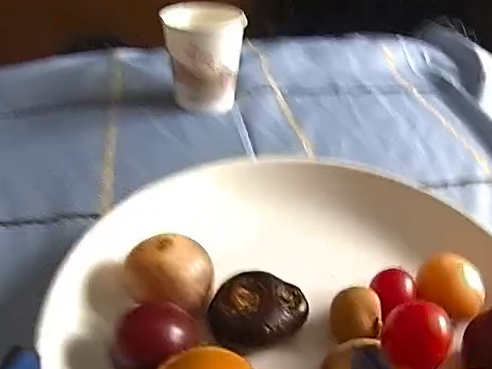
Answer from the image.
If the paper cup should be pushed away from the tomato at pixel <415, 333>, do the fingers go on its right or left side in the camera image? right
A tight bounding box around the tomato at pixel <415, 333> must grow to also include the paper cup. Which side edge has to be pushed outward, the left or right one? left
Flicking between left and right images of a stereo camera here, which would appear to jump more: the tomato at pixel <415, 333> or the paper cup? the tomato
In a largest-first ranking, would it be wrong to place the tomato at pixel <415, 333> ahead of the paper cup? yes
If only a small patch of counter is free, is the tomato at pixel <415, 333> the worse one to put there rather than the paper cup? no
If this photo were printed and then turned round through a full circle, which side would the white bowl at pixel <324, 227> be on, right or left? right
